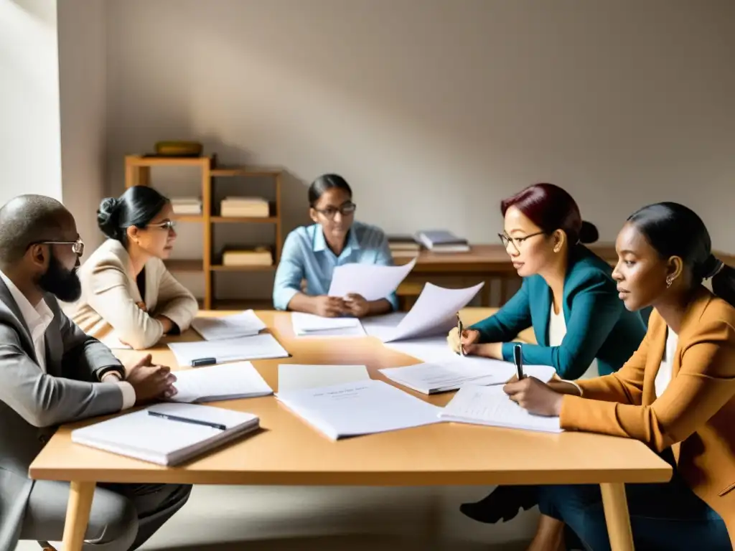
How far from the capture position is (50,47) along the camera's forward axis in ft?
11.6

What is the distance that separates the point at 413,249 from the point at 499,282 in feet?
2.41

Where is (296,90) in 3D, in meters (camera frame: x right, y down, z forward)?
(-0.43, -1.12, 4.69)

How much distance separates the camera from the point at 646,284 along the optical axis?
163cm

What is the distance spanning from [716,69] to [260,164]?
292 cm

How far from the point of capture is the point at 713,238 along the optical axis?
5090mm

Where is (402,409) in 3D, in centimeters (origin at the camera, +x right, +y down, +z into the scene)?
(8, 30, 174)

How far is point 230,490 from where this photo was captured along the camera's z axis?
2762 mm

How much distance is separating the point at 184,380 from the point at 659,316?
1148mm

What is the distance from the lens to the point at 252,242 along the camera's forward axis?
188 inches

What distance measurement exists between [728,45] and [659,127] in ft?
2.14

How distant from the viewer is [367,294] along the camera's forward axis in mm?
2832

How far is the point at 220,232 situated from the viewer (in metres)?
4.75

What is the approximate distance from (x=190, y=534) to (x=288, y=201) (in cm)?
264

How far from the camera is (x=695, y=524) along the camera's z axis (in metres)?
1.69

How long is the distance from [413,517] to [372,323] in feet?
2.20

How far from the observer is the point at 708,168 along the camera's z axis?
499 cm

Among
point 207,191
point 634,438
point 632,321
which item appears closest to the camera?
point 634,438

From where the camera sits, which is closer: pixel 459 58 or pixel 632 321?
pixel 632 321

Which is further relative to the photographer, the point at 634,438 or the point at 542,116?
the point at 542,116

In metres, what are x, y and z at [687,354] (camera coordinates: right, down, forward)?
(0.65, 0.16, 1.59)

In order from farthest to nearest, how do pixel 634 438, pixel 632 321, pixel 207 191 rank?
pixel 207 191
pixel 632 321
pixel 634 438

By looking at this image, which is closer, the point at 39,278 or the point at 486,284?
the point at 39,278
